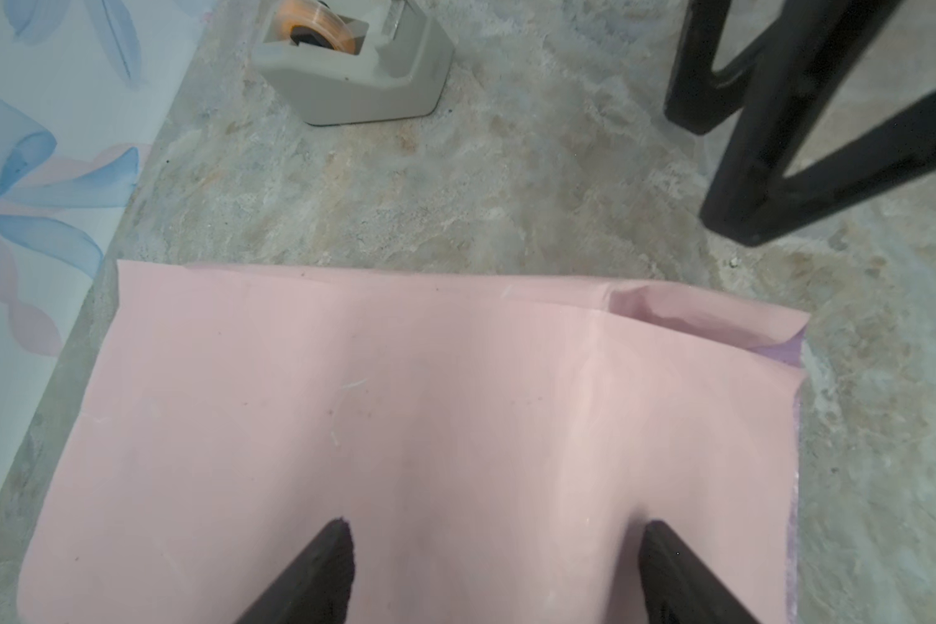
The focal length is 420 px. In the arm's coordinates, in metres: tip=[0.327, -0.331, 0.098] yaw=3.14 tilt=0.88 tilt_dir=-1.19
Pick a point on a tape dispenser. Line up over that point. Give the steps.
Tape dispenser: at (353, 67)
Spot straight below the gripper: (508, 538)
Offset right in the image ~ -0.111 m
Offset up in the image ~ 0.220 m
Image right, in the arm's axes = (cos(yaw), sin(yaw)) = (cos(3.14), sin(3.14)) = (-1.000, 0.002)
Image up, in the arm's axes = (-sin(yaw), cos(yaw)) = (-0.002, -1.000)
Move = offset right * image right + offset up * image up = -0.111 * (-1.000, 0.002) + 0.220 * (-0.002, -1.000) = (0.111, -0.220) m
Goal = tip + move = (0.327, -0.331) + (0.111, -0.220) = (0.438, -0.551) m
Distance to move = sqrt(0.111**2 + (-0.220)**2) = 0.246 m
Already lined up (within 0.02 m)? 0.246 >= 0.02, so no
